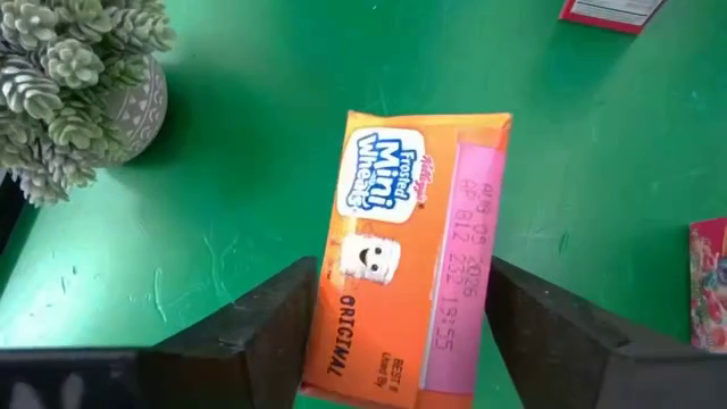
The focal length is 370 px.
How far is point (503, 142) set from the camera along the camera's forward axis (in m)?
0.09

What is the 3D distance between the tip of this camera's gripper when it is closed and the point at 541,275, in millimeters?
119

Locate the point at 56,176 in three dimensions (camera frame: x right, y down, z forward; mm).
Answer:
(-148, -15, 173)

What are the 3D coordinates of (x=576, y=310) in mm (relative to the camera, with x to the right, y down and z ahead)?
(41, 20, 71)

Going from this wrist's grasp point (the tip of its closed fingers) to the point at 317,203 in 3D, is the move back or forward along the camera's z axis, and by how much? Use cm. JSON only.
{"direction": "forward", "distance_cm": 11.6}

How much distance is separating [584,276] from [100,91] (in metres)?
0.26

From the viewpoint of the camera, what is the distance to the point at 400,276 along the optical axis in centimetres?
8.6

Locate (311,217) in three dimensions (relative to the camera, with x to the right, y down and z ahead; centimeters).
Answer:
(-3.4, 0.6, 22.5)

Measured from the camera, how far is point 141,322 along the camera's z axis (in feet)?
0.78

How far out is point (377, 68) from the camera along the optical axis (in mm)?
231

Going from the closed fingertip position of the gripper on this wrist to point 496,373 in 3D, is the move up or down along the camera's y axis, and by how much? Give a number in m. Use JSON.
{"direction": "down", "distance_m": 0.067}

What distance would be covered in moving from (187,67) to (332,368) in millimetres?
251

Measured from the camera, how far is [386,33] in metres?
0.23

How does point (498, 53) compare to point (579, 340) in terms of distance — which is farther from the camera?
point (498, 53)

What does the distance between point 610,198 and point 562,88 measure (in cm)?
6.7

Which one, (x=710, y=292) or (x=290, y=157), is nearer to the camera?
(x=710, y=292)

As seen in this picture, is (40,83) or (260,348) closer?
(260,348)

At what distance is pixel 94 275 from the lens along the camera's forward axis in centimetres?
25.0

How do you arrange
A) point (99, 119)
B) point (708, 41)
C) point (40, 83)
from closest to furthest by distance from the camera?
point (40, 83)
point (99, 119)
point (708, 41)

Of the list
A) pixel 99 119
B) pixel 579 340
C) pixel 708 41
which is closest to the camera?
pixel 579 340

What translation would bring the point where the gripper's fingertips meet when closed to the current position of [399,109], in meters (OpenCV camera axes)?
(0.010, -0.079, 0.114)

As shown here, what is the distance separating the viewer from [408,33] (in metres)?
0.23

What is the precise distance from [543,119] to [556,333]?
0.547ft

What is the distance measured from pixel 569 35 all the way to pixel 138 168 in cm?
28.9

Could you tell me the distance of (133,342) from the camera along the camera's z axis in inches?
9.33

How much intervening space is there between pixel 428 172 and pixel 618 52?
187mm

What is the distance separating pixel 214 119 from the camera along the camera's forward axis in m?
0.25
